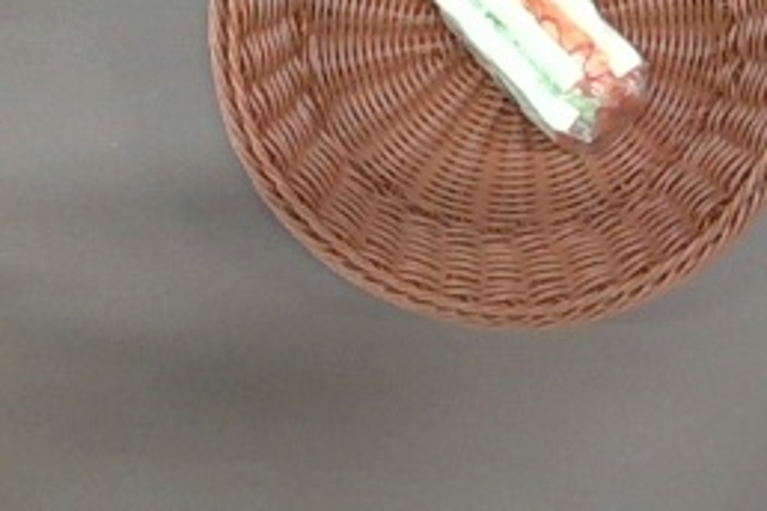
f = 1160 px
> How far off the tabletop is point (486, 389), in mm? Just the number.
0
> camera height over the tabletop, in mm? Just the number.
599
